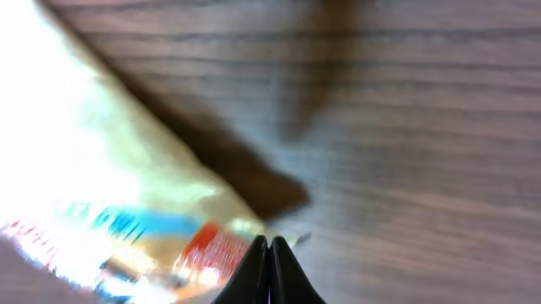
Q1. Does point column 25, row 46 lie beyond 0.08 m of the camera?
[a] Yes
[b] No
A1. [a] Yes

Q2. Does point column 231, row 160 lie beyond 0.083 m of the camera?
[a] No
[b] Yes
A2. [b] Yes

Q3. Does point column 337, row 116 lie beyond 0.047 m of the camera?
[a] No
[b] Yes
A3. [b] Yes

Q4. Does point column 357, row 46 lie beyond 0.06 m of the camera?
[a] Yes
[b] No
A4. [a] Yes

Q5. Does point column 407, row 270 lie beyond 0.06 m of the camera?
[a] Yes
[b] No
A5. [a] Yes

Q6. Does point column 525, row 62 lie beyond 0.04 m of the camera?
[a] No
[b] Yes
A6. [b] Yes

